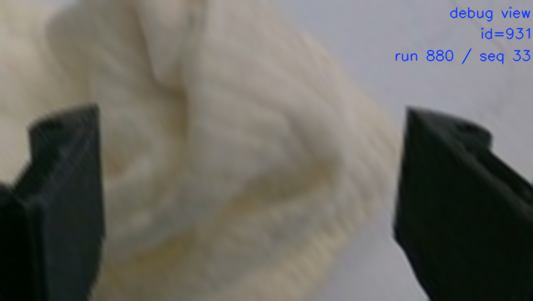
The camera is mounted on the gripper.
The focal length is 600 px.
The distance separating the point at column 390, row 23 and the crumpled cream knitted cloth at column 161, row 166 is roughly 7 inches.
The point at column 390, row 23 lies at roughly 10 inches from the camera.
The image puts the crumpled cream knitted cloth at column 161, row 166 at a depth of 4 inches.
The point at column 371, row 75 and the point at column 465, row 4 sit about 3 inches from each other.
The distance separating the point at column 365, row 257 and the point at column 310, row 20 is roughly 4 inches.
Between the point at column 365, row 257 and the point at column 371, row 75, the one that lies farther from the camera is the point at column 371, row 75.
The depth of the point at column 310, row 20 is 10 inches.
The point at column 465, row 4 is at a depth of 11 inches.
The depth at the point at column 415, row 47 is 10 inches.
